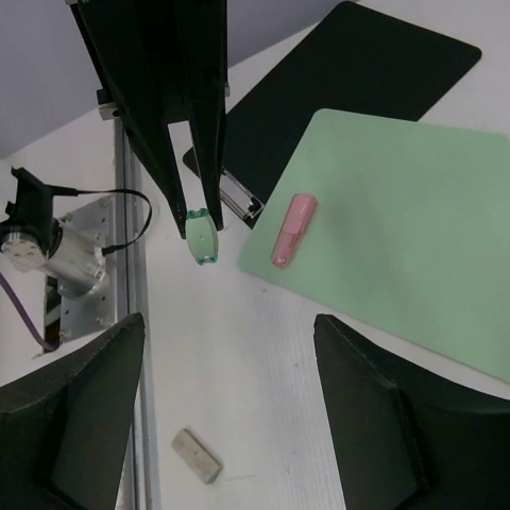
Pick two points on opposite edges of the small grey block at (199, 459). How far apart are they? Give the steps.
True size ≈ 5.4 cm
Opposite edges: (177, 435), (215, 476)
Apparent size = √((215 − 177)² + (476 − 435)²) = 56 px
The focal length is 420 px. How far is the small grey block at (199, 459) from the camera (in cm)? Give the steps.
Distance = focal length × true size / apparent size = 420 × 5.4 / 56 = 40.5 cm
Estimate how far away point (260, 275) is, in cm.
45.0
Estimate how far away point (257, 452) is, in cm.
38.2
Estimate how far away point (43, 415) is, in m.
0.070
